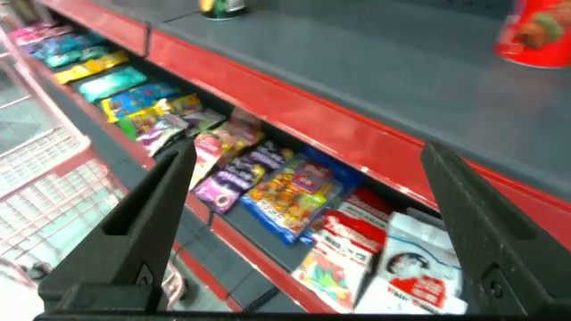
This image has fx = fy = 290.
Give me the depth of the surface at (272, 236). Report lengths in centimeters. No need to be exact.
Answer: Estimated at 63 cm.
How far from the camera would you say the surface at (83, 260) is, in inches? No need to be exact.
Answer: Its depth is about 3 in.
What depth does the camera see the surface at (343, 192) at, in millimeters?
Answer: I'd estimate 684 mm.
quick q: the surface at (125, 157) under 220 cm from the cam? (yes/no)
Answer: yes
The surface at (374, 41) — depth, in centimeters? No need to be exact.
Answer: I'd estimate 35 cm.
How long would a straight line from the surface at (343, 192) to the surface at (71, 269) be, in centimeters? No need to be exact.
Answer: Estimated: 64 cm.
